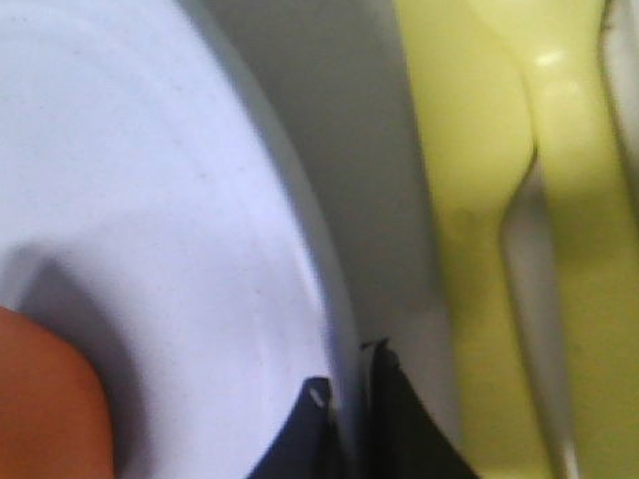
How far does the camera sit from the spot at pixel (462, 313)? A rough figure will do. 5 inches
What distance is the spot at pixel (116, 415) from the camera at? A rough figure will do. 7 inches
which one closer to camera, the spot at pixel (382, 402) or the spot at pixel (120, 356)? the spot at pixel (382, 402)
So which is further, the spot at pixel (389, 380) or the spot at pixel (191, 297)? the spot at pixel (191, 297)
I need the actual distance from the spot at pixel (120, 356) to the spot at pixel (382, 402), not the on-screen one. A rough figure will do. 3 inches
Estimate the camera's range to the spot at pixel (162, 446). A rough figure will do. 6 inches
